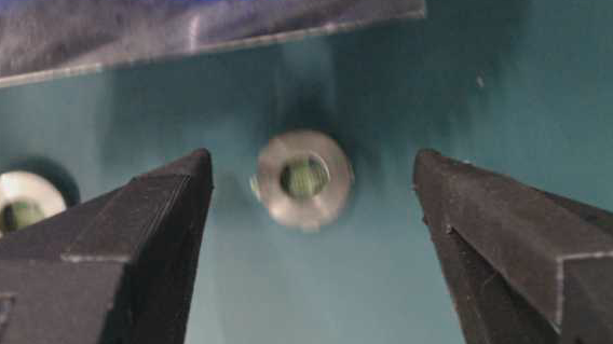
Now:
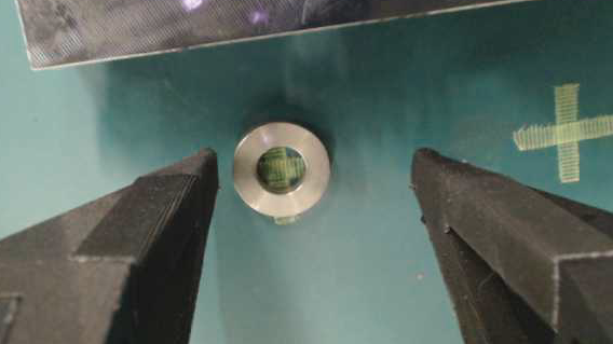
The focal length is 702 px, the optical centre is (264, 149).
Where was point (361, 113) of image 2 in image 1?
[102, 166]
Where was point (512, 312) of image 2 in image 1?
on the gripper
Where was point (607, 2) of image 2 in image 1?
[324, 58]
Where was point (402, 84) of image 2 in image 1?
[139, 137]
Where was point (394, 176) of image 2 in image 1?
hidden
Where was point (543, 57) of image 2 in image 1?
[270, 110]
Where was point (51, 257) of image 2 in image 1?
on the gripper
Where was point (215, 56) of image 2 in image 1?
out of view
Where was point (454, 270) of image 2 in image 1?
on the gripper
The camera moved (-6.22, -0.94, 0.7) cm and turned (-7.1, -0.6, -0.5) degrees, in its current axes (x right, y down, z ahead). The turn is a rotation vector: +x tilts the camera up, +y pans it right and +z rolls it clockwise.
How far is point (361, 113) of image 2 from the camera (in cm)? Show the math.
Match in image 1: (102, 166)
Lens distortion: small
With the camera's turn undone = (102, 166) rotated by (7.1, 0.6, 0.5) degrees = (109, 77)
Shift in x = 109 − 361 = -252 px
Pixels from centre = 109 − 264 = -155 px
Depth = (focal length × move right − pixels from centre × move ahead) ÷ shift = (702 × (-6.22) − (-155) × 0.7) ÷ (-252) = (-4366.44 − (-108.5)) ÷ (-252) = -4257.94 ÷ (-252) = 16.9 cm
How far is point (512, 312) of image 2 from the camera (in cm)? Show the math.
Match in image 1: it moves with the camera, so can't triangulate
Estimated depth ≈ 12.1 cm
